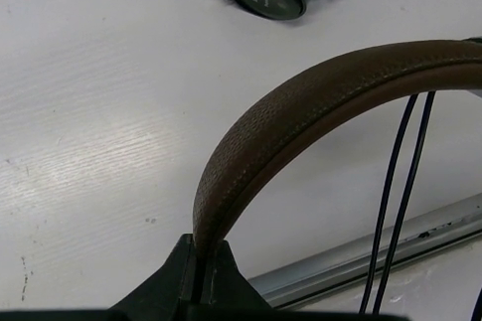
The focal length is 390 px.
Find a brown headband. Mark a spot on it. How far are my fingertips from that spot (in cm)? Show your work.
Where the fingertips would meet: pixel (205, 245), depth ≈ 14.9 cm
Brown headband: pixel (353, 82), depth ≈ 10.7 cm
Forward = object depth - fingertip depth = 10.7 - 14.9 = -4.2 cm
Right of the fingertips ≈ 4.2 cm
Down from the fingertips ≈ -4.9 cm
Straight-line distance = √(forward² + right² + down²) = √((-4.2)² + 4.2² + (-4.9)²) = 7.7 cm
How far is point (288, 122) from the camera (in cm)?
10.9
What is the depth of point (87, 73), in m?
0.336
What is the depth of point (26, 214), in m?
0.341
